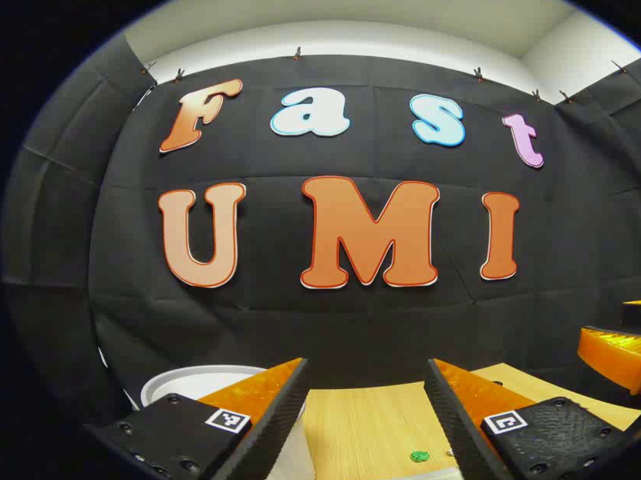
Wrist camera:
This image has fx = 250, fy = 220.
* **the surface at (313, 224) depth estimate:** 58.6 cm.
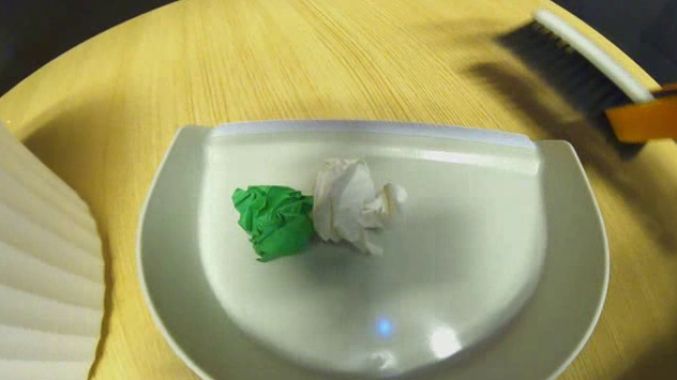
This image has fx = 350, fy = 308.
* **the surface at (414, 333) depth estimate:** 13.3 cm.
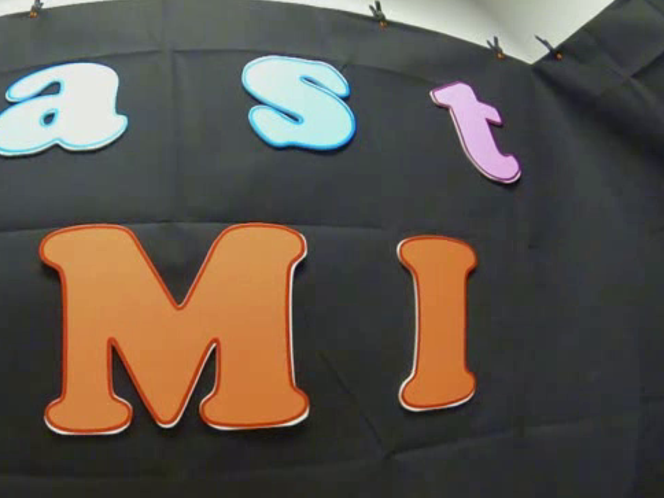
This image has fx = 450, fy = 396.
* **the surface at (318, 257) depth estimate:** 42.6 cm.
